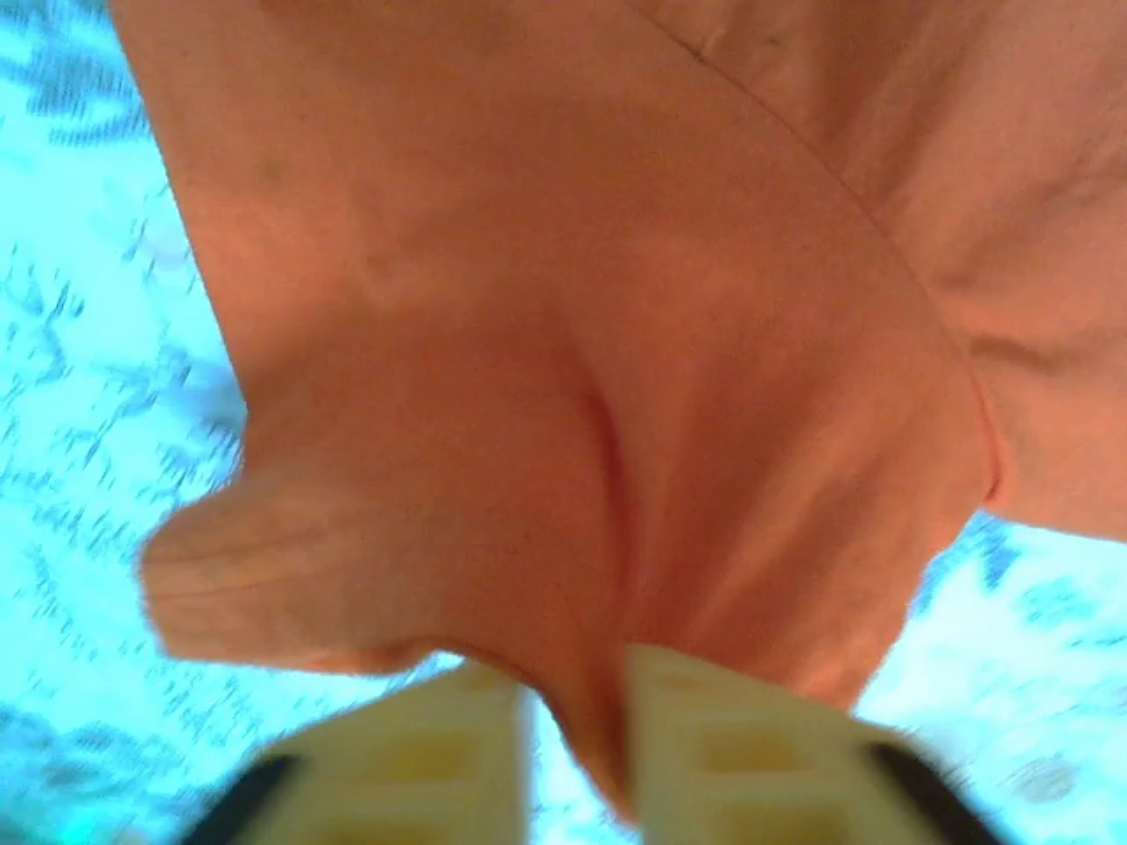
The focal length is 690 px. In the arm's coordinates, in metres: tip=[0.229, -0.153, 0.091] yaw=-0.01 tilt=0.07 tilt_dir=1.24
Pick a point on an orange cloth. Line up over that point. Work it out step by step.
Orange cloth: at (647, 321)
Where the gripper would land: (573, 468)
Error right in the picture ≈ 0.018 m
Error up in the picture ≈ 0.030 m
Picture right, in the arm's axes = (cos(yaw), sin(yaw)) = (cos(-0.01), sin(-0.01)) = (1.000, -0.010)
Picture up, in the arm's axes = (-sin(yaw), cos(yaw)) = (0.010, 1.000)
Move = error right * picture right + error up * picture up = 0.018 * (1.000, -0.010) + 0.030 * (0.010, 1.000) = (0.018, 0.030) m
Goal = tip + move = (0.229, -0.153) + (0.018, 0.030) = (0.247, -0.123) m
Distance to move = sqrt(0.018^2 + 0.030^2) = 0.035 m
Already lined up (within 0.02 m)? 0.035 >= 0.02, so no
